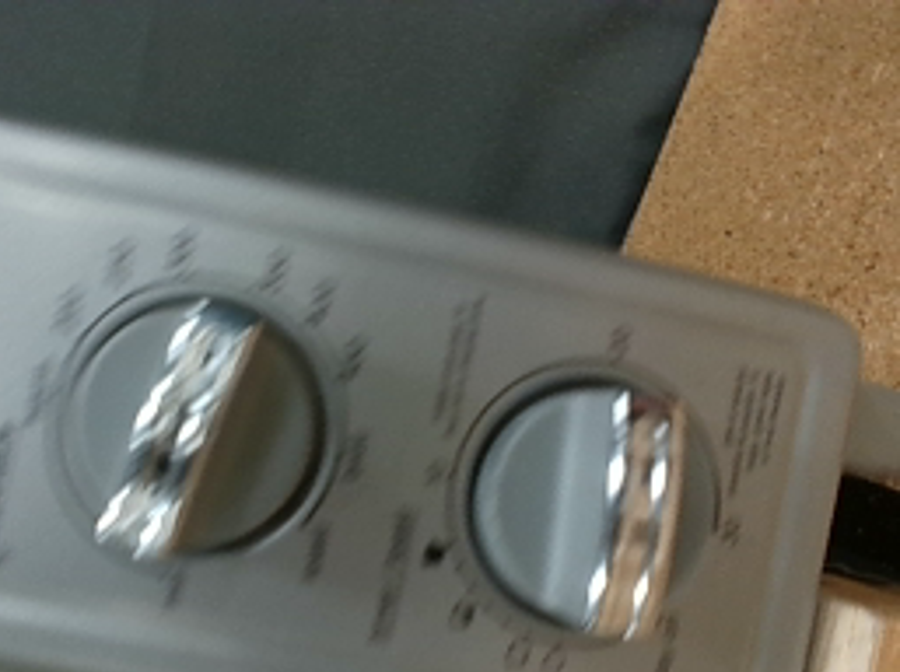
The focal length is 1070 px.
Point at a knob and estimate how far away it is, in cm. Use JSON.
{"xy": [194, 446], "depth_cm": 13.7}
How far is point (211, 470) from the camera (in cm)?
14.4
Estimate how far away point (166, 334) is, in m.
0.151
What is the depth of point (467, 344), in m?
0.163
